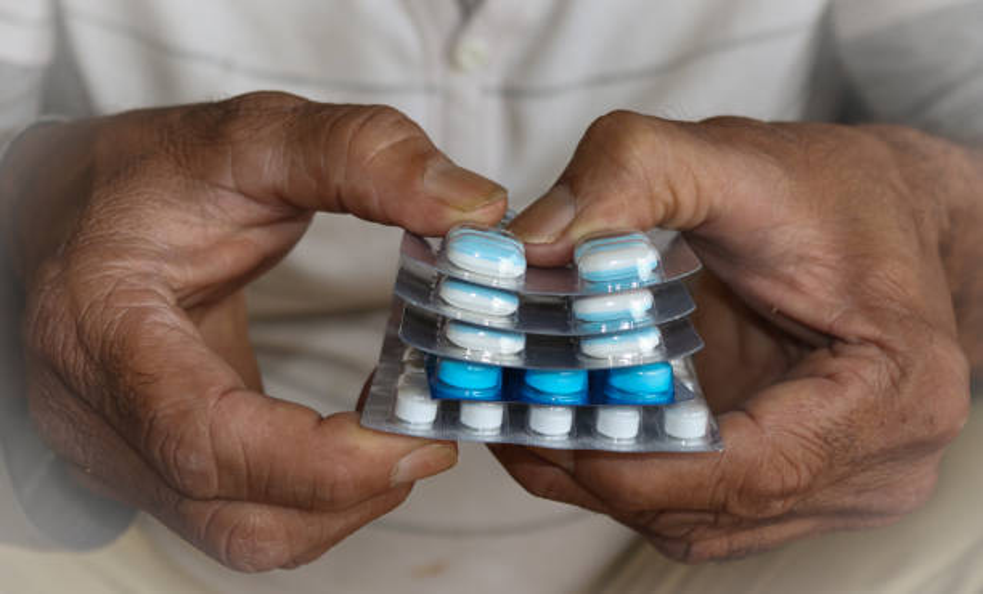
The blue pill at x=485, y=252 sits 36.1 cm from the camera.
The blister pack at x=545, y=345 and the blue pill at x=485, y=252 sit about 3.0 cm from each other.
Looking through the camera, the oval tablet at x=617, y=259 is about 36.5 cm away.
